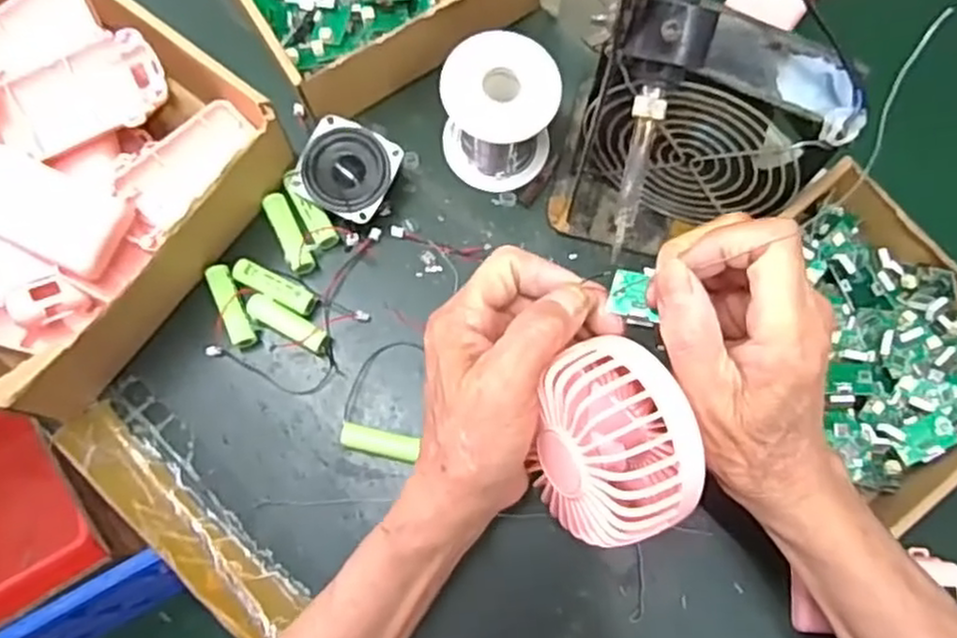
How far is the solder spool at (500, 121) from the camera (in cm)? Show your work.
Edges: (500, 30), (500, 192)
True size ~ 9.5 cm
Size in the image = 192 - 30 = 162 px
Focal length ~ 730 px
Depth = focal length * true size / size in the image = 730 * 9.5 / 162 = 42.8 cm
